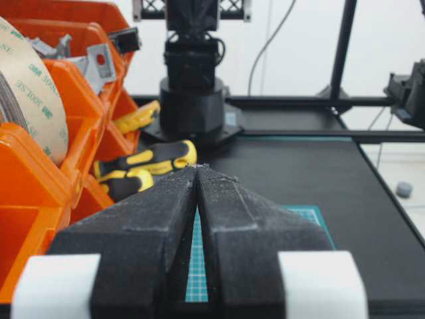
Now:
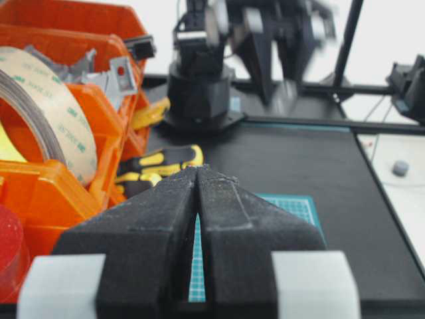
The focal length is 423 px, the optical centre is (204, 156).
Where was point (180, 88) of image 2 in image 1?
[171, 103]
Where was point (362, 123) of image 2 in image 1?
[365, 132]
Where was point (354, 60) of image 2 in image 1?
[348, 84]
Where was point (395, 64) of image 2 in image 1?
[392, 74]
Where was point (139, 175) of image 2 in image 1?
[126, 172]
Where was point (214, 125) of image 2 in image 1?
[210, 139]
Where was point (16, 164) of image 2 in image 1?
out of view
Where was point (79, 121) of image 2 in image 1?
[44, 81]
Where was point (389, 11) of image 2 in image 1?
[379, 34]
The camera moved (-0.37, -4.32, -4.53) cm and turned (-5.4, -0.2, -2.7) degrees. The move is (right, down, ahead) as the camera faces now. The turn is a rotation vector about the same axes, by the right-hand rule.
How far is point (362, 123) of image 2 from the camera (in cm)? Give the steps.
Match in image 1: (365, 132)
Lens distortion: small
Without the rotation = (365, 132) rotated by (5.4, 0.2, 2.7) degrees = (370, 99)
Disparity in y = 99 − 123 = -24 px
Pixels from centre = 99 − 156 = -57 px
Depth = (focal length × move down − pixels from centre × move ahead) / disparity = (423 × (-4.32) − (-57) × (-4.53)) / (-24) = (-1827.36 − 258.21) / (-24) = -2085.57 / (-24) = 86.9 cm
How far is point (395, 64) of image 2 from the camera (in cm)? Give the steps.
Match in image 1: (392, 74)
Lens distortion: small
Without the rotation = (392, 74) rotated by (5.4, 0.2, 2.7) degrees = (403, 41)
Disparity in y = 41 − 64 = -23 px
Pixels from centre = 41 − 156 = -115 px
Depth = (focal length × move down − pixels from centre × move ahead) / disparity = (423 × (-4.32) − (-115) × (-4.53)) / (-23) = (-1827.36 − 520.95) / (-23) = -2348.31 / (-23) = 102.1 cm
